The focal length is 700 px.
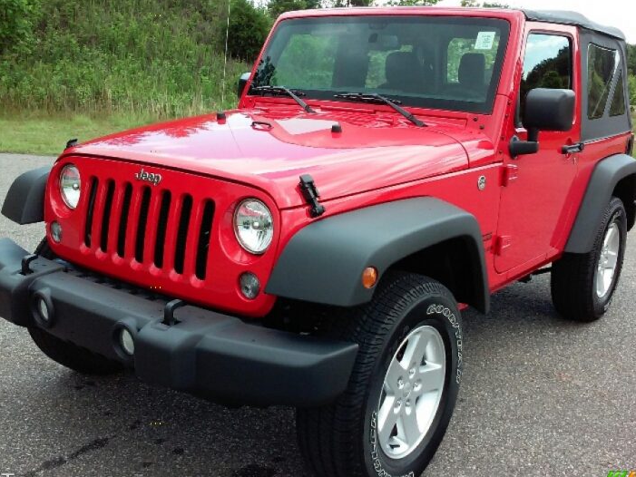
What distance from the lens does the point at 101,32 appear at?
24.3 meters

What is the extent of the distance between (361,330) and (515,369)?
190cm

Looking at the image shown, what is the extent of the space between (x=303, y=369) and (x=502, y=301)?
3283 mm

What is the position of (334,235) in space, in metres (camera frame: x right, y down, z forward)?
(0.05, -0.01, 2.30)

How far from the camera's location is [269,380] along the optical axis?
2.20 meters

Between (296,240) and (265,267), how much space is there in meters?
0.14

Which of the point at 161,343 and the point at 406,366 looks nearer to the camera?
the point at 161,343

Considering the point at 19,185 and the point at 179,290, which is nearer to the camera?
the point at 179,290

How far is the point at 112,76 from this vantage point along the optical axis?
1791cm

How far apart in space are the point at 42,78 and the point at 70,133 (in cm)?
460

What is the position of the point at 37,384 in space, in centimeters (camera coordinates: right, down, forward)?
(-142, 74, 356)

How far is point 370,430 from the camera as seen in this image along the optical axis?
246 cm

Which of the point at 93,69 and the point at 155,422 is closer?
the point at 155,422

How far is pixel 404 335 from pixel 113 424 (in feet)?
4.90

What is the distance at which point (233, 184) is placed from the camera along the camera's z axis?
242 centimetres

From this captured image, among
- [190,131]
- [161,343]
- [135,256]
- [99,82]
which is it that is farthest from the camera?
[99,82]

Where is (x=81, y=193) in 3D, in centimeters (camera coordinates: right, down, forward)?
(-96, -18, 285)

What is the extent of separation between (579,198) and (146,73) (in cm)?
1724

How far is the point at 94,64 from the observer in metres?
20.4

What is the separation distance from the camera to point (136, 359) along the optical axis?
2302 mm

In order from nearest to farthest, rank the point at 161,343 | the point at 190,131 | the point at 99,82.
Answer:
the point at 161,343, the point at 190,131, the point at 99,82

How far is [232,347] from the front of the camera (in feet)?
7.31

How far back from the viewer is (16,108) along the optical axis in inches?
617
